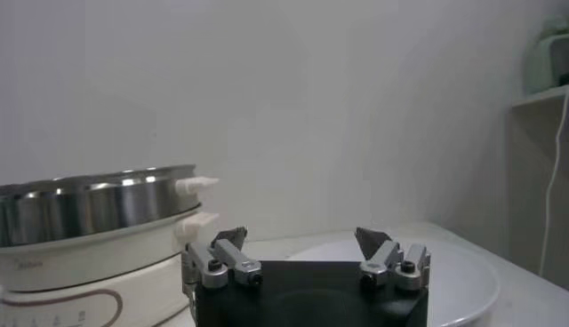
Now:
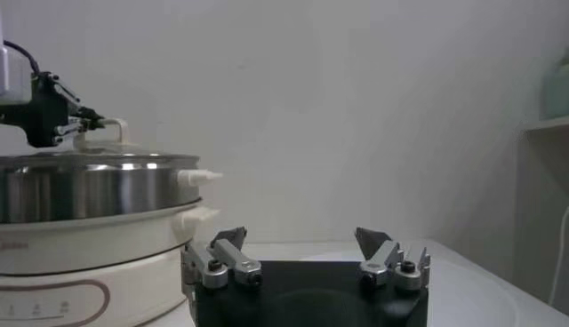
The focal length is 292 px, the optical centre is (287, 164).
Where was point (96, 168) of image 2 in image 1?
[98, 187]
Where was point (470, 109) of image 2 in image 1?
[455, 92]
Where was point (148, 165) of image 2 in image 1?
[146, 179]
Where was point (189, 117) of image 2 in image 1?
[183, 125]
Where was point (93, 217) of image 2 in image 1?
[100, 232]
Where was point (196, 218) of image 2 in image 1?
[197, 223]
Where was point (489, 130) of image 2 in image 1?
[475, 111]
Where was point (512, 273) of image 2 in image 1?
[508, 247]
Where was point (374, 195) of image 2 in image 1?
[369, 184]
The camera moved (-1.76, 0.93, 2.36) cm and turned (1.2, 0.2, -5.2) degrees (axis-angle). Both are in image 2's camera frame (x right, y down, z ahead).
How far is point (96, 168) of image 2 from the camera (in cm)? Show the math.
Same point in image 1: (98, 187)
Lens distortion: small
Corrected for the turn = (98, 187) rotated by (-1.2, -0.2, 5.2) degrees = (95, 176)
Disparity in y = 176 - 168 = 8 px, too small to triangulate
Depth by eye ≈ 34.0 cm
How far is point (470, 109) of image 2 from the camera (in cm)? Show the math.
Same point in image 1: (455, 92)
Lens distortion: small
Corrected for the turn = (455, 92) rotated by (-1.2, -0.2, 5.2) degrees = (458, 114)
Disparity in x = 458 - 470 = -12 px
Pixels from centre = 458 - 287 = 171 px
Depth = (focal length · move right - pixels from centre · move ahead) / disparity = (292 · (-1.76) - 171 · 2.36) / (-12) = (-513.92 - 403.56) / (-12) = -917.48 / (-12) = 76.5 cm
